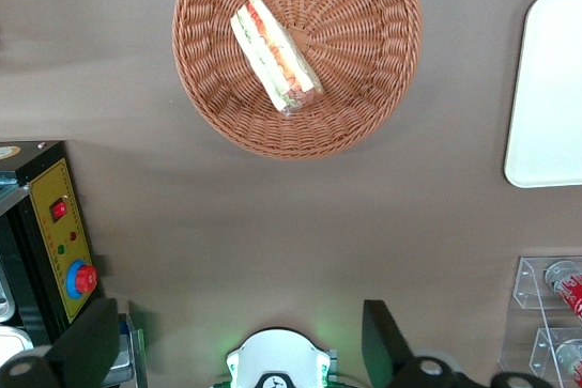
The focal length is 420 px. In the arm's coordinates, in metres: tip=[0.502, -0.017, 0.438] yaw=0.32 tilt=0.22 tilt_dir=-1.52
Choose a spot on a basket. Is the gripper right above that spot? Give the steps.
Basket: pixel (363, 114)
Going straight down, the gripper lands at: (282, 92)
Offset right in the picture ≈ 0.107 m
Offset up in the picture ≈ -0.022 m
Picture right, in the arm's axes = (cos(yaw), sin(yaw)) = (cos(0.32), sin(0.32)) = (0.949, 0.315)
Picture up, in the arm's axes = (-sin(yaw), cos(yaw)) = (-0.315, 0.949)
Move = offset right × picture right + offset up × picture up = 0.107 × (0.949, 0.315) + (-0.022) × (-0.315, 0.949) = (0.108, 0.013) m
New position = tip + move = (0.502, -0.017) + (0.108, 0.013) = (0.610, -0.004) m
Length of the move = √(0.108² + 0.013²) = 0.109 m
Lined up (within 0.02 m)? 0.109 ≥ 0.02, so no
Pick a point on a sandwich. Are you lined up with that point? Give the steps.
Sandwich: pixel (274, 55)
Going straight down, the gripper lands at: (282, 92)
Offset right in the picture ≈ -0.005 m
Offset up in the picture ≈ 0.061 m
Picture right, in the arm's axes = (cos(yaw), sin(yaw)) = (cos(0.32), sin(0.32)) = (0.949, 0.315)
Picture up, in the arm's axes = (-sin(yaw), cos(yaw)) = (-0.315, 0.949)
Move = offset right × picture right + offset up × picture up = -0.005 × (0.949, 0.315) + 0.061 × (-0.315, 0.949) = (-0.024, 0.056) m
New position = tip + move = (0.502, -0.017) + (-0.024, 0.056) = (0.478, 0.039) m
Length of the move = √((-0.024)² + 0.056²) = 0.061 m
Lined up (within 0.02 m)? 0.061 ≥ 0.02, so no
